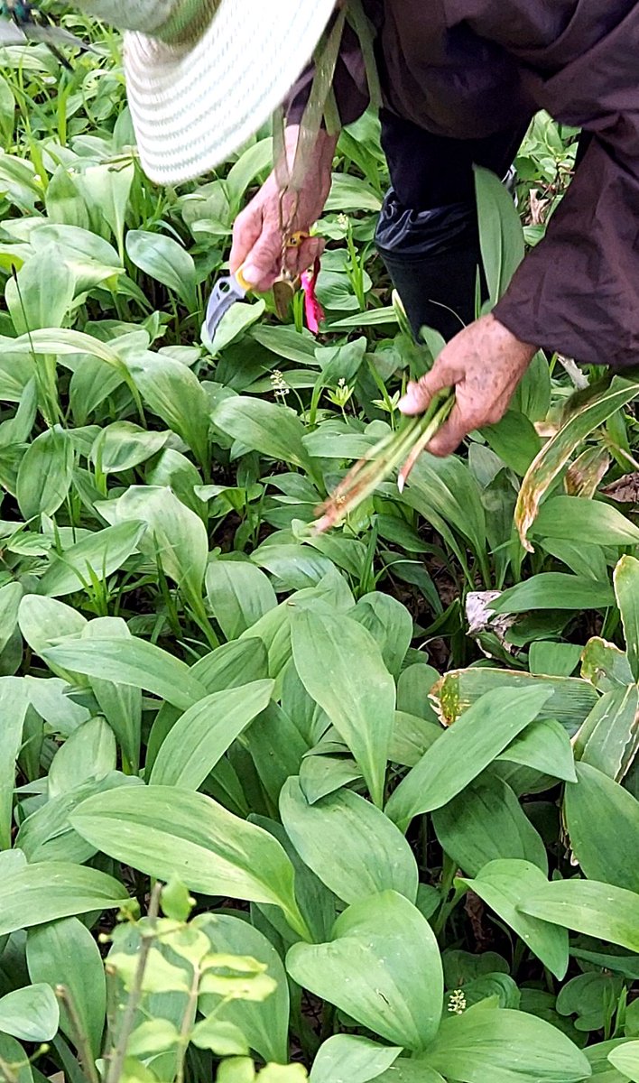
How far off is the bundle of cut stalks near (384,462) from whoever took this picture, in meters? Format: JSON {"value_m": 1.333}
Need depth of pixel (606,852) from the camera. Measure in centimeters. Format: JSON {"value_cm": 118.0}
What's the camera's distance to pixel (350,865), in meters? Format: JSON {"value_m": 1.147}
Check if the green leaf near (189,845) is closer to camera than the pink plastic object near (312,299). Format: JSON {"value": true}
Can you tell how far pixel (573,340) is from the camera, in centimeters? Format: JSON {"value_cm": 124.1}
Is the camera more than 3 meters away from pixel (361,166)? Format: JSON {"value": false}
